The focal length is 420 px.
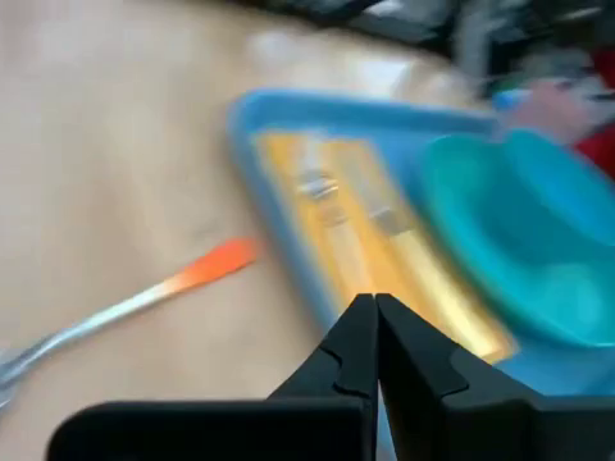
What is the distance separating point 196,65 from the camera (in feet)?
1.253

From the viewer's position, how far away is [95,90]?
30.8cm

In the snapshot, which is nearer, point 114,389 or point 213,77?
point 114,389

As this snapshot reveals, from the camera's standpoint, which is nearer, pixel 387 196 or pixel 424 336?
pixel 424 336

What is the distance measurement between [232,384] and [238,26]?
39.2cm

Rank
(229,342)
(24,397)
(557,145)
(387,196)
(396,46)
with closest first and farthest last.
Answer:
(24,397), (229,342), (387,196), (557,145), (396,46)

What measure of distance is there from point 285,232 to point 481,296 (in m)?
0.173

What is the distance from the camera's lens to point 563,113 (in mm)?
462

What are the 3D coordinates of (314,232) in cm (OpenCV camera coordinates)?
(0.5, 0.2, 30.1)

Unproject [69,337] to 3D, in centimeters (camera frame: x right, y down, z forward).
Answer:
(-11.0, 5.0, 19.8)

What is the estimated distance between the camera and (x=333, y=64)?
509 mm

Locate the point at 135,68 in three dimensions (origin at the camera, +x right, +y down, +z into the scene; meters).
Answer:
(-0.139, -0.131, 0.343)

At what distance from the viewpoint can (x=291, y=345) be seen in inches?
9.77

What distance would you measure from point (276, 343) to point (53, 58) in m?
0.260

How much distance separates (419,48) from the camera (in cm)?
68.8

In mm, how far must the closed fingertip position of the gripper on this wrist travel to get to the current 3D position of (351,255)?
198

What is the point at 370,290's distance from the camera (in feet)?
0.961

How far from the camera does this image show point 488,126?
0.576 meters

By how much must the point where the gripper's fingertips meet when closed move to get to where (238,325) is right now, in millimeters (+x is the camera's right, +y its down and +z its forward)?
(-56, 35, 133)

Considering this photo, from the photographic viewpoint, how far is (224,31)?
44.1cm

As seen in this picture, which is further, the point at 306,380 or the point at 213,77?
the point at 213,77

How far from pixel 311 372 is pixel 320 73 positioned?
1.513 feet

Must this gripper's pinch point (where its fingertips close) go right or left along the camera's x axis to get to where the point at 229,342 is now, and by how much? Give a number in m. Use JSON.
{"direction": "left", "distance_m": 0.059}

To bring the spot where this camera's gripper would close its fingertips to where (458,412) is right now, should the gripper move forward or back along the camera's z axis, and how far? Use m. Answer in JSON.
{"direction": "back", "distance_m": 0.057}

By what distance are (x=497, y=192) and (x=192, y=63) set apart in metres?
0.298

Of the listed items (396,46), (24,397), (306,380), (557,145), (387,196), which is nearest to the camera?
(306,380)

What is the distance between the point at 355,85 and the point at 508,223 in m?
0.251
